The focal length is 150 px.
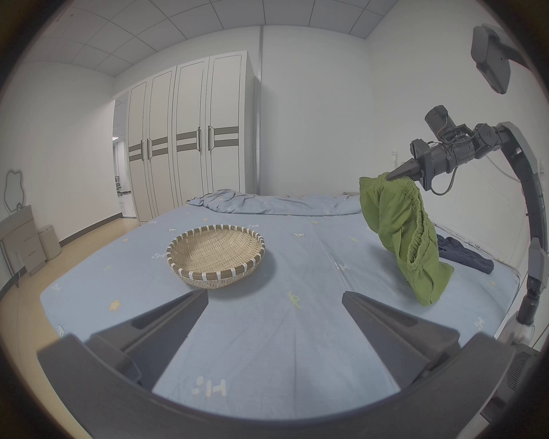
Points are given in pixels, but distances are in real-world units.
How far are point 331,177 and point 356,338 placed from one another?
1895 millimetres

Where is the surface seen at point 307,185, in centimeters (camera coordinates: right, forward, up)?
(40.6, 188.5, 44.0)

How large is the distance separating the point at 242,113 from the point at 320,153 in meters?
1.060

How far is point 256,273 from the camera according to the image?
39.2cm

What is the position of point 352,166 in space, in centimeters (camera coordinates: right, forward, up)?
(101.9, 178.4, 70.7)

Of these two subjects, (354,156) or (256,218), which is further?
(354,156)

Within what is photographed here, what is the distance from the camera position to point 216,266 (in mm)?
411

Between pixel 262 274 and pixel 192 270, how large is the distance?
197mm

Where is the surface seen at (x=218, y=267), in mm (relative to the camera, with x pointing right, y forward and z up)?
(-169, 402, -140)

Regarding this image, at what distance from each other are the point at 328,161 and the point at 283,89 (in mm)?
1103

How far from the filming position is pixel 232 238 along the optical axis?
519 millimetres

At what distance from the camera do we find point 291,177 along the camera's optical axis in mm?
1857

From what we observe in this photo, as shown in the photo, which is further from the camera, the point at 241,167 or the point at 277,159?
the point at 277,159

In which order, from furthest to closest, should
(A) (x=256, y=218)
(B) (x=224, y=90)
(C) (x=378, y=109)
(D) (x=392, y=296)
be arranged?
(C) (x=378, y=109) → (B) (x=224, y=90) → (A) (x=256, y=218) → (D) (x=392, y=296)

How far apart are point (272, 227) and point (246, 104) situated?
1283 millimetres

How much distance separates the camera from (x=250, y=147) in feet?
5.047

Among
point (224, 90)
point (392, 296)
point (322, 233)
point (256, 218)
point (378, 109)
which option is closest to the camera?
point (392, 296)

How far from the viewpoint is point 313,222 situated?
78.0 centimetres

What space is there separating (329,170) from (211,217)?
1586 millimetres

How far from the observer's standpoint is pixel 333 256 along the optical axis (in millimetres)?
470

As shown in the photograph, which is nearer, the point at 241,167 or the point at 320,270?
the point at 320,270

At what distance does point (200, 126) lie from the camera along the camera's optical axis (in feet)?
3.888

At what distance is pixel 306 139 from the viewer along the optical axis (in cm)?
169.2
